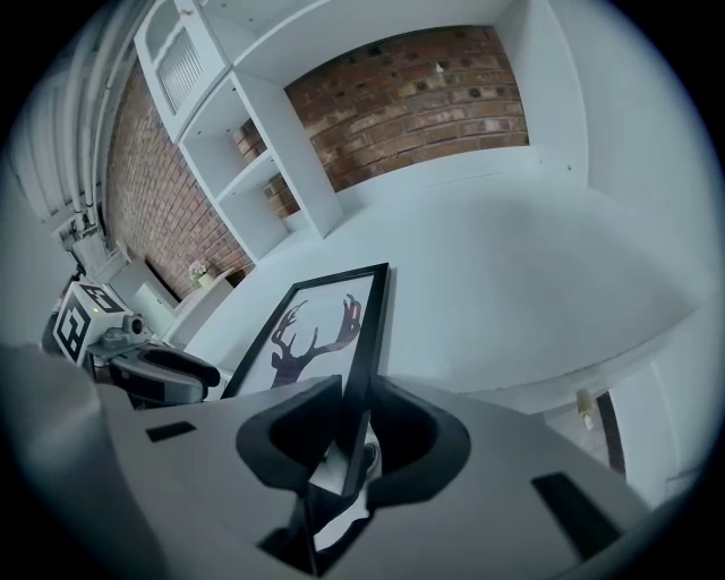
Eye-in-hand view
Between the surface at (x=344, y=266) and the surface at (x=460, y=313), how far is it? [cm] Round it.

The distance is about 18 centimeters.

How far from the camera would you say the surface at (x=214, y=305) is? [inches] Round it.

Looks like 32 inches.

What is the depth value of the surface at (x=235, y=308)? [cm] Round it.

34 centimeters, roughly.

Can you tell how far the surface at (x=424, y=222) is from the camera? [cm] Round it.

28 centimeters, roughly.

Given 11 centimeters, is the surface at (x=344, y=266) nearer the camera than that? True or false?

false

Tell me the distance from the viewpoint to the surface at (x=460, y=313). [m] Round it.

Approximately 0.13 meters.

